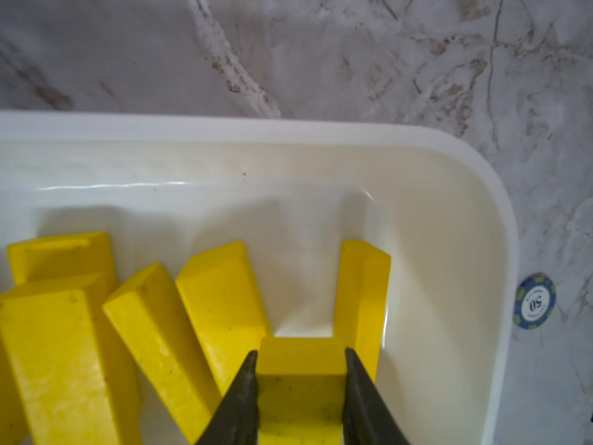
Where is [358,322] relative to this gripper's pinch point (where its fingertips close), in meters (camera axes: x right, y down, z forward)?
(0.027, -0.005, 0.025)

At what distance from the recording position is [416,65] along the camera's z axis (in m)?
0.14

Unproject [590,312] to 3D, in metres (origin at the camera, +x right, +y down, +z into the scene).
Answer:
(0.244, 0.070, 0.202)

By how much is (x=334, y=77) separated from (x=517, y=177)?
139mm

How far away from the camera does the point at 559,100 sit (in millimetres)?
159

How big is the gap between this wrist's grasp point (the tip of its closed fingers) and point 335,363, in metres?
0.02

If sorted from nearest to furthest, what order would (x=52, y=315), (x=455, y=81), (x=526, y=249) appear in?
(x=52, y=315)
(x=455, y=81)
(x=526, y=249)

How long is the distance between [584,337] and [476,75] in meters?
0.23

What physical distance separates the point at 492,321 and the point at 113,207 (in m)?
0.17

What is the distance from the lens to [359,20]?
0.410 feet

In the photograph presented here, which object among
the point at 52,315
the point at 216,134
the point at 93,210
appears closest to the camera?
the point at 216,134

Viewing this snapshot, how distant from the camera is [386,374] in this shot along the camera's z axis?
153 mm

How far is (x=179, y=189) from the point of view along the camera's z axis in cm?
11.9

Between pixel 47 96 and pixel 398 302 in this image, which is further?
pixel 398 302

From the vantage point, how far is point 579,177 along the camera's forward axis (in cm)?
17.4

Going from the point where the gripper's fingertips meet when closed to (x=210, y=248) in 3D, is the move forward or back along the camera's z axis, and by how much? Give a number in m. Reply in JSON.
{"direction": "forward", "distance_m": 0.032}

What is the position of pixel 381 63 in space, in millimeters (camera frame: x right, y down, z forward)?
(45, -79, 131)

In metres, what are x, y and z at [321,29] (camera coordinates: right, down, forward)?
(0.012, -0.089, 0.122)

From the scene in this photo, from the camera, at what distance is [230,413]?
0.215ft

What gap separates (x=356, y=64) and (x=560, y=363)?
27.8 centimetres

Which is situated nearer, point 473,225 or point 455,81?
point 473,225

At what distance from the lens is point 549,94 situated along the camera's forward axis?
15.6 cm

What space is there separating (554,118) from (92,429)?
0.29 meters

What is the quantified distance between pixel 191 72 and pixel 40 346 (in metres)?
0.12

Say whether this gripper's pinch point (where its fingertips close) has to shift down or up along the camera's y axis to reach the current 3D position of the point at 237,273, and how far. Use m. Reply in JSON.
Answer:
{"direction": "up", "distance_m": 0.031}

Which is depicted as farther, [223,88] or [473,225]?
[223,88]

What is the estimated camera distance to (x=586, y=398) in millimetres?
222
